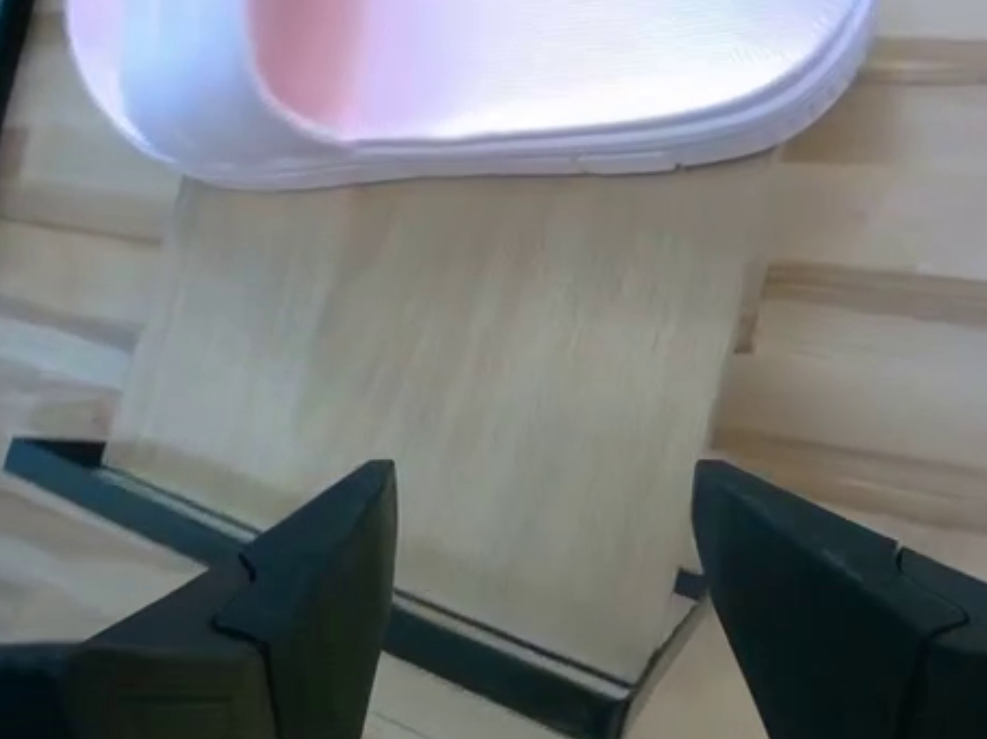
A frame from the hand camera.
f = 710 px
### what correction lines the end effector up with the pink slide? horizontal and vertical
That's 0.07 metres left and 0.06 metres up.

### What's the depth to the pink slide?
Around 0.19 metres.

